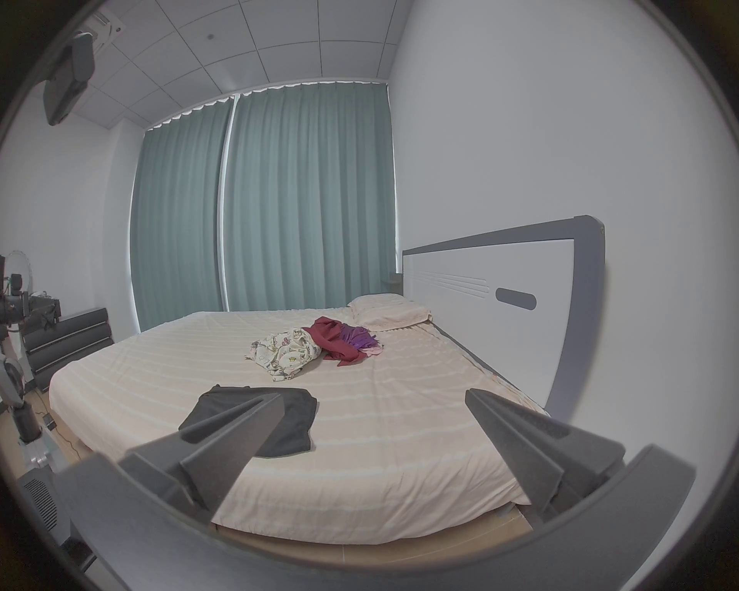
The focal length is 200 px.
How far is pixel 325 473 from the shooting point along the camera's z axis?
0.959ft

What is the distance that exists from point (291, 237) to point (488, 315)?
5.884 ft

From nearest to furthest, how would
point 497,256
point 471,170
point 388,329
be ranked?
point 497,256, point 471,170, point 388,329

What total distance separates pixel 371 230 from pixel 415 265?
78.2 cm

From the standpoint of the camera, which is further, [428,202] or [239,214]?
[239,214]

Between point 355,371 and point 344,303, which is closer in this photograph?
point 355,371

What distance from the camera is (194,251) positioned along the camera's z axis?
66.41 inches

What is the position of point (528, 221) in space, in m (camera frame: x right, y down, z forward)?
(0.402, -0.187, 0.401)

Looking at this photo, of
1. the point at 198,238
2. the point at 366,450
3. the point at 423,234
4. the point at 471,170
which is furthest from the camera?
the point at 198,238

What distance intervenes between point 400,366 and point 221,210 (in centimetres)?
222.1

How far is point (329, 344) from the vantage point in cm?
74.0

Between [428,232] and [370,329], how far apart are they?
2.143ft

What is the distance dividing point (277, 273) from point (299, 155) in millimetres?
1224

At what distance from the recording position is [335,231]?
1.873 meters

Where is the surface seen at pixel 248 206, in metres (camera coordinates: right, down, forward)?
(-1.210, -0.899, 1.711)

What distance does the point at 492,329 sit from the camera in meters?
0.569

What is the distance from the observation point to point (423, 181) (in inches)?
44.22

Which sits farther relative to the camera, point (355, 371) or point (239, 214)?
point (239, 214)

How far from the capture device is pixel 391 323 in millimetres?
1077

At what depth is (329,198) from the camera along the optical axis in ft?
5.939

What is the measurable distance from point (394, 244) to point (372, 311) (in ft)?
3.509

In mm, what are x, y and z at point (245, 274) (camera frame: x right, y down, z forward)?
(-1244, -223, 1819)

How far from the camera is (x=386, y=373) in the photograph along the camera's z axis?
64.9cm
